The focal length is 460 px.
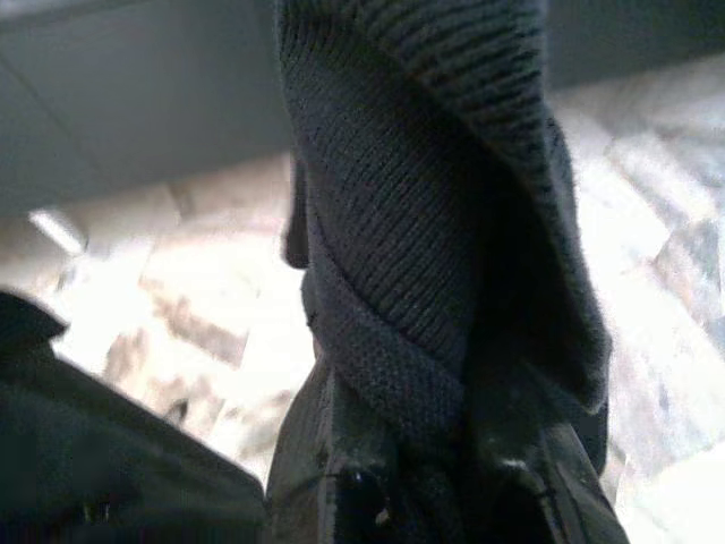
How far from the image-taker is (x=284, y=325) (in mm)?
917

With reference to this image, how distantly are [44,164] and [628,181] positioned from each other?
1169 millimetres

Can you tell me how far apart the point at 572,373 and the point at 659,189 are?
1102 mm

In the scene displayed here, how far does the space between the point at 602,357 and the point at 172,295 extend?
104.2cm

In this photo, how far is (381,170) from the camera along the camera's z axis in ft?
0.19

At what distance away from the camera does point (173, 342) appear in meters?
0.93

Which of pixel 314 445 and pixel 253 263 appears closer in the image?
pixel 314 445

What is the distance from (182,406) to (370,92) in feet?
2.96

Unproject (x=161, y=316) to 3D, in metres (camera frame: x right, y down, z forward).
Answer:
(-0.438, 0.092, 0.971)

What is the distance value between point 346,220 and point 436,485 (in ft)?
0.12

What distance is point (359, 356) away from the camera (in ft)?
0.20

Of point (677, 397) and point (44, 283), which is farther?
point (44, 283)

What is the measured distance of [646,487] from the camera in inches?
27.06

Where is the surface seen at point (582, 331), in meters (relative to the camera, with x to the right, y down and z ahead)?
(0.030, 0.008, 0.063)

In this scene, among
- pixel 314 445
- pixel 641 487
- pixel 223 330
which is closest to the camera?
pixel 314 445

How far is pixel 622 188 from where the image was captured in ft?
3.25

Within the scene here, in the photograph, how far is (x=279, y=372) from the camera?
34.02 inches

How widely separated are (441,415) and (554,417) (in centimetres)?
1.5

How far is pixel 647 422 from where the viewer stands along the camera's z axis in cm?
73.5

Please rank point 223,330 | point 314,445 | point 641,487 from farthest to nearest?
point 223,330
point 641,487
point 314,445

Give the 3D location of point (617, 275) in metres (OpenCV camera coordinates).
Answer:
(0.481, 0.005, 0.880)

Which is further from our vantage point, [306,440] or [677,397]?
[677,397]

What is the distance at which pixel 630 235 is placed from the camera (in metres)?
0.92
